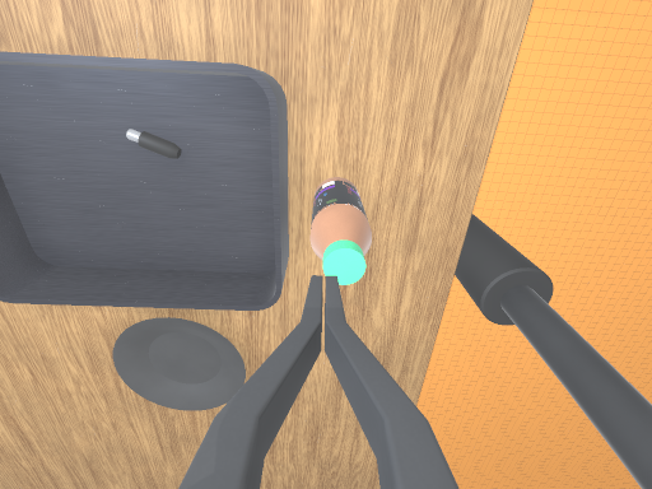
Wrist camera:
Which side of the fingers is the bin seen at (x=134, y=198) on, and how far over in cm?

With respect to the gripper tips, the lateral displacement of the bin seen at (x=134, y=198) is 21.6cm to the left.

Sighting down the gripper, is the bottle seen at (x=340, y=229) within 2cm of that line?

No.

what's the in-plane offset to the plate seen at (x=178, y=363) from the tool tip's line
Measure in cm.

The alignment correction needed for the plate seen at (x=178, y=363) in the gripper's frame is 22.0cm to the left and 30.6cm down.

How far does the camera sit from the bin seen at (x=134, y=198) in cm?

Measured from the camera, the bin seen at (x=134, y=198) is 34.5cm away.

